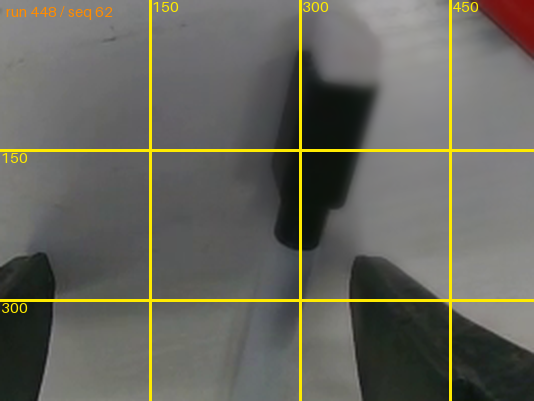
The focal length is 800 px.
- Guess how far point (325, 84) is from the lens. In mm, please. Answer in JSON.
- {"answer_mm": 122}
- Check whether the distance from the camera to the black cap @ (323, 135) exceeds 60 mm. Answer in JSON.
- {"answer": true}
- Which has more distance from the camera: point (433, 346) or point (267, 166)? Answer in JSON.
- {"answer": "point (267, 166)"}
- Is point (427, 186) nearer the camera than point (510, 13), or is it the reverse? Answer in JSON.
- {"answer": "point (510, 13)"}
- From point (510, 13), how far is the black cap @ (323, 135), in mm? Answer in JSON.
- {"answer_mm": 33}
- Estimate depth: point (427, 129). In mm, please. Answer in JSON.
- {"answer_mm": 142}
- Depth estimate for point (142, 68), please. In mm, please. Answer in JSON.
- {"answer_mm": 130}
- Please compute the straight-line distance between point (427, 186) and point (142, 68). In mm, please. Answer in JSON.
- {"answer_mm": 56}
